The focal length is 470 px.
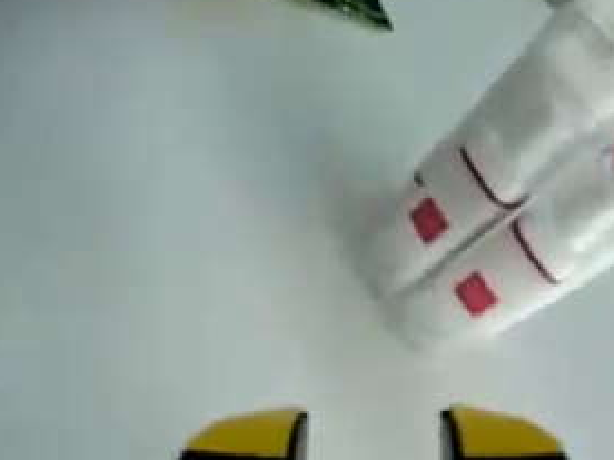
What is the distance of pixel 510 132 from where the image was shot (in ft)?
0.51

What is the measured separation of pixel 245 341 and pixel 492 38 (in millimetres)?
513

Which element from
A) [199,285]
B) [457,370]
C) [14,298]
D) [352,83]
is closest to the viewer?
[14,298]

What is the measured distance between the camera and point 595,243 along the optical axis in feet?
0.44

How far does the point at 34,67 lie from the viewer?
0.20 m

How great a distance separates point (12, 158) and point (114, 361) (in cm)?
9.6

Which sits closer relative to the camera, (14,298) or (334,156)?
(14,298)

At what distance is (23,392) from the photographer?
130mm

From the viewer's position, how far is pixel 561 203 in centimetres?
14.1

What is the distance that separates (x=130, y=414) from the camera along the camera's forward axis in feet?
0.47

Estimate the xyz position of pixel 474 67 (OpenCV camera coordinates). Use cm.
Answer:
(16.9, -16.6, 43.3)

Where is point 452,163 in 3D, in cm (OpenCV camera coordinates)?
(5.5, -2.5, 17.1)

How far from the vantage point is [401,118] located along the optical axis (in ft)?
1.03

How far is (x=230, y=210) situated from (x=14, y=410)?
126mm

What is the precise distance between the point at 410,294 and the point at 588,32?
0.13 m

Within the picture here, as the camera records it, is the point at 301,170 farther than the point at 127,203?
Yes

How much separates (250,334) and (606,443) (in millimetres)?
241

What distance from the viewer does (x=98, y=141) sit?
19.4 centimetres

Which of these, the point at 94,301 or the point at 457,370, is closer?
the point at 94,301

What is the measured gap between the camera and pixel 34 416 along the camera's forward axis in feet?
0.42

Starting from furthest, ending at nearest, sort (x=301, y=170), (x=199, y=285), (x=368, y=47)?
(x=368, y=47) > (x=301, y=170) > (x=199, y=285)

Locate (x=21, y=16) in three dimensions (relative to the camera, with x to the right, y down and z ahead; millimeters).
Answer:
(-164, -114, 205)

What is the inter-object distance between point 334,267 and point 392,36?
0.26m
